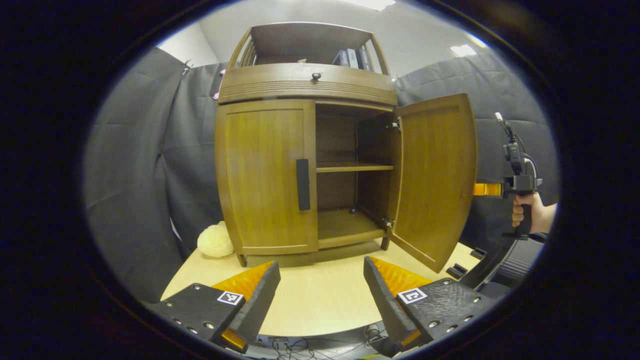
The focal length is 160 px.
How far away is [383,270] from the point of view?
0.10 m

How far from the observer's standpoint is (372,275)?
0.344ft

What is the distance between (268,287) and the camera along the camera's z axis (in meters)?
0.10

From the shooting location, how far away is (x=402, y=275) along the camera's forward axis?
92mm

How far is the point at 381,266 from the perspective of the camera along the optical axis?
11.3 cm

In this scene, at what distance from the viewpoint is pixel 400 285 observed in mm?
80

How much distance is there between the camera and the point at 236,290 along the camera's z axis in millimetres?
76

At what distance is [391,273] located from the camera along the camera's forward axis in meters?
0.10
